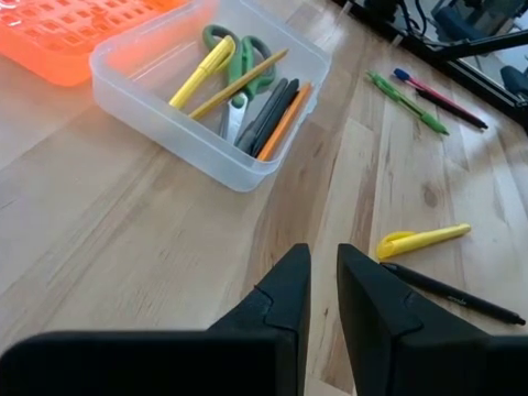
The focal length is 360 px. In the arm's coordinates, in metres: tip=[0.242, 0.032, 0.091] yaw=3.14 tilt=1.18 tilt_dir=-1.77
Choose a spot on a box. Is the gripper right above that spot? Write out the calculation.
Box: at (144, 61)
Spot straight below the gripper: (229, 372)
Gap right in the image ≈ -0.101 m
Gap up in the image ≈ 0.198 m
Image right, in the arm's axes = (cos(yaw), sin(yaw)) = (cos(3.14), sin(3.14)) = (-1.000, 0.002)
Image up, in the arm's axes = (-sin(yaw), cos(yaw)) = (-0.002, -1.000)
Move = gap right * image right + gap up * image up = -0.101 * (-1.000, 0.002) + 0.198 * (-0.002, -1.000) = (0.101, -0.198) m
New position = tip + move = (0.242, 0.032) + (0.101, -0.198) = (0.343, -0.166) m
Length of the move = sqrt(0.101^2 + (-0.198)^2) = 0.222 m
Lined up (within 0.02 m)? 0.222 >= 0.02, so no
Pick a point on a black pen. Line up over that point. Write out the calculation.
Black pen: at (464, 297)
Spot straight below the gripper: (229, 372)
Gap right in the image ≈ 0.185 m
Gap up in the image ≈ 0.082 m
Image right, in the arm's axes = (cos(yaw), sin(yaw)) = (cos(3.14), sin(3.14)) = (-1.000, 0.002)
Image up, in the arm's axes = (-sin(yaw), cos(yaw)) = (-0.002, -1.000)
Move = gap right * image right + gap up * image up = 0.185 * (-1.000, 0.002) + 0.082 * (-0.002, -1.000) = (-0.185, -0.082) m
New position = tip + move = (0.242, 0.032) + (-0.185, -0.082) = (0.057, -0.050) m
Length of the move = sqrt((-0.185)^2 + (-0.082)^2) = 0.202 m
Lined up before moving (within 0.02 m)? 0.202 >= 0.02, so no
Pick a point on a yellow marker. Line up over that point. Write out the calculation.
Yellow marker: at (400, 242)
Spot straight below the gripper: (229, 372)
Gap right in the image ≈ 0.124 m
Gap up in the image ≈ 0.113 m
Image right, in the arm's axes = (cos(yaw), sin(yaw)) = (cos(3.14), sin(3.14)) = (-1.000, 0.002)
Image up, in the arm's axes = (-sin(yaw), cos(yaw)) = (-0.002, -1.000)
Move = gap right * image right + gap up * image up = 0.124 * (-1.000, 0.002) + 0.113 * (-0.002, -1.000) = (-0.124, -0.113) m
New position = tip + move = (0.242, 0.032) + (-0.124, -0.113) = (0.118, -0.081) m
Length of the move = sqrt((-0.124)^2 + (-0.113)^2) = 0.168 m
Lined up before moving (within 0.02 m)? 0.168 >= 0.02, so no
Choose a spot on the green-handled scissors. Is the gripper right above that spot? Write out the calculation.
Green-handled scissors: at (242, 62)
Spot straight below the gripper: (229, 372)
Gap right in the image ≈ -0.031 m, ignoring height (the point only appears right of the landing spot because of the viewpoint)
Gap up in the image ≈ 0.263 m
Image right, in the arm's axes = (cos(yaw), sin(yaw)) = (cos(3.14), sin(3.14)) = (-1.000, 0.002)
Image up, in the arm's axes = (-sin(yaw), cos(yaw)) = (-0.002, -1.000)
Move = gap right * image right + gap up * image up = -0.031 * (-1.000, 0.002) + 0.263 * (-0.002, -1.000) = (0.030, -0.263) m
New position = tip + move = (0.242, 0.032) + (0.030, -0.263) = (0.272, -0.231) m
Length of the move = sqrt(0.030^2 + (-0.263)^2) = 0.265 m
Lined up (within 0.02 m)? 0.265 >= 0.02, so no
